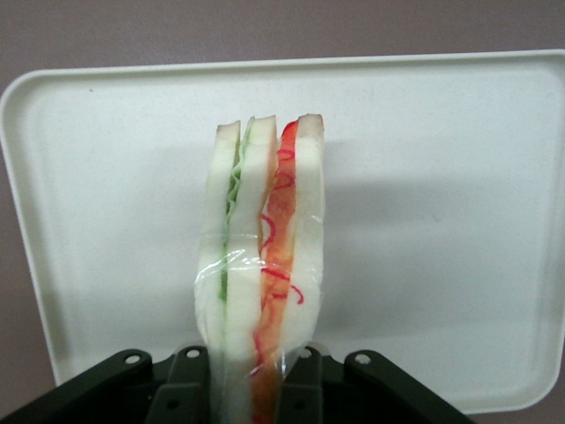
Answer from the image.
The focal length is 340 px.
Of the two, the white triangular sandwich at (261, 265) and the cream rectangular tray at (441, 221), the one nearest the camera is the white triangular sandwich.
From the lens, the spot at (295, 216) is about 11.9 centimetres away.
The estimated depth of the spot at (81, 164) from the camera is 22.3 centimetres.
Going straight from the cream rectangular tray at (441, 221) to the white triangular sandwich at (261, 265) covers 17.7 centimetres.
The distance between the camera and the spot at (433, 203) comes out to 24.1 centimetres.
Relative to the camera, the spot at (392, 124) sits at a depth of 22.7 centimetres.
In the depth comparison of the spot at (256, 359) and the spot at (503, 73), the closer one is the spot at (256, 359).
